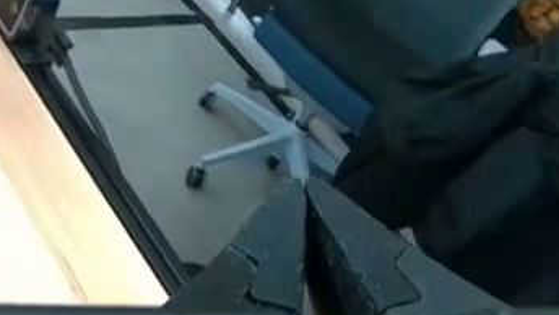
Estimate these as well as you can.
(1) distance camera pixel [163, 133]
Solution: 1642 mm.
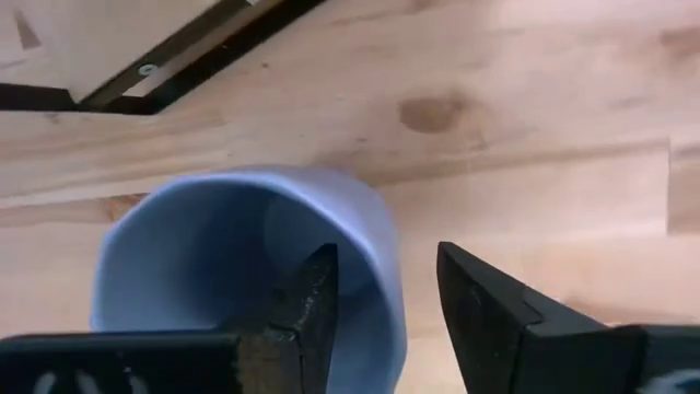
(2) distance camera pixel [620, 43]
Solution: 150 mm.
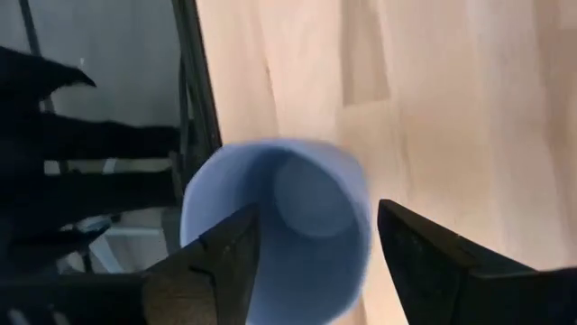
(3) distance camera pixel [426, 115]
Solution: 188 mm.
